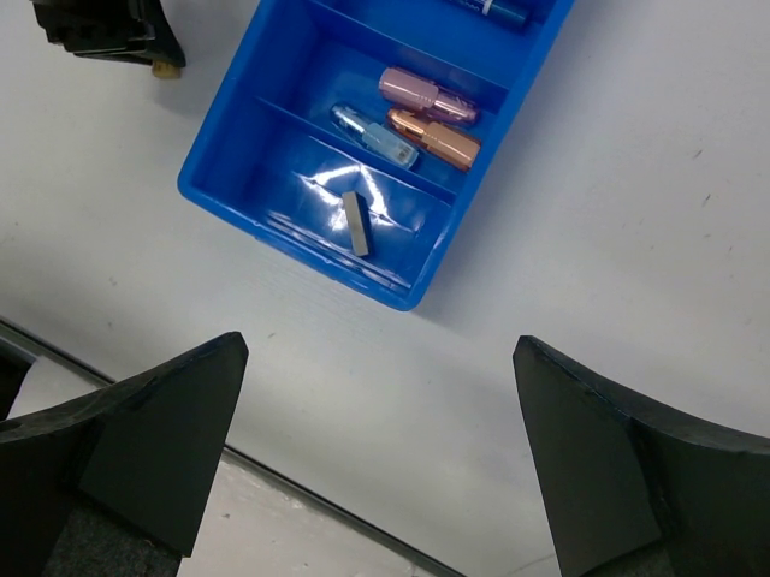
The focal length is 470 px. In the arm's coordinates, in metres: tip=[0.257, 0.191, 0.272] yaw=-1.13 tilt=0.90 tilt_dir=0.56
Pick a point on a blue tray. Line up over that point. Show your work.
Blue tray: at (271, 165)
Where the gripper would land: (435, 313)
Offset right in the picture ≈ -0.143 m
Offset up in the picture ≈ 0.130 m
Picture right, in the arm's axes = (cos(yaw), sin(yaw)) = (cos(-1.13), sin(-1.13)) = (0.427, -0.904)
Picture up, in the arm's axes = (-sin(yaw), cos(yaw)) = (0.904, 0.427)
Move = offset right × picture right + offset up × picture up = -0.143 × (0.427, -0.904) + 0.130 × (0.904, 0.427) = (0.056, 0.185) m
New position = tip + move = (0.257, 0.191) + (0.056, 0.185) = (0.313, 0.376) m
Length of the move = √(0.056² + 0.185²) = 0.193 m
Lined up before the move (within 0.02 m)? 0.193 ≥ 0.02, so no
